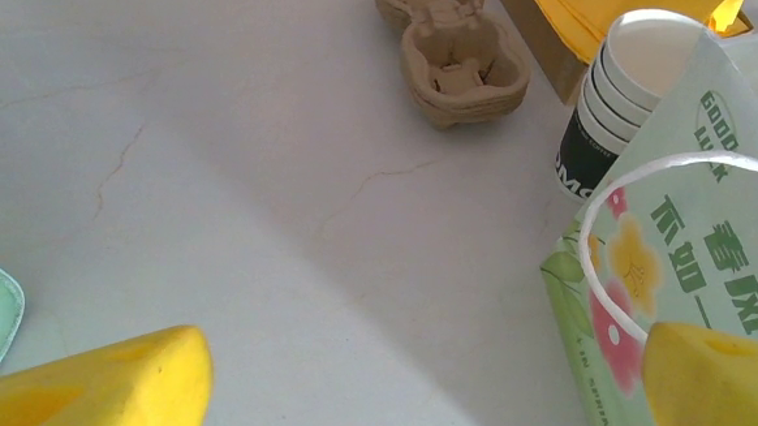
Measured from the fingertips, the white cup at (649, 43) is 31.6 centimetres away.
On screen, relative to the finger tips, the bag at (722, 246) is higher.
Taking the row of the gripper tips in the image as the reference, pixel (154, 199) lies above it.
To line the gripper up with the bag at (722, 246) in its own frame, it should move 12.0 centimetres right and 4.8 centimetres down.
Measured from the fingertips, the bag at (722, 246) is 16.4 centimetres away.
